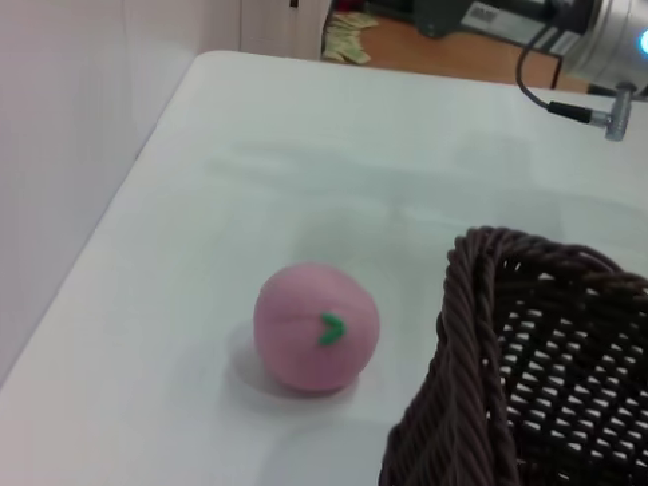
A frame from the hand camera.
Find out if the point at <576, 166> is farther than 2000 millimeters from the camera nope
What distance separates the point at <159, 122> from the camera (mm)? approx. 646 millimeters
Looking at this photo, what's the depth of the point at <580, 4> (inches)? approx. 17.8 inches
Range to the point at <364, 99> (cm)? approx. 72.0 centimeters
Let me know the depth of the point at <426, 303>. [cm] approx. 49.6 centimeters
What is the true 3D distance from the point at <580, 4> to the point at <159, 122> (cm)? approx. 33.2 centimeters
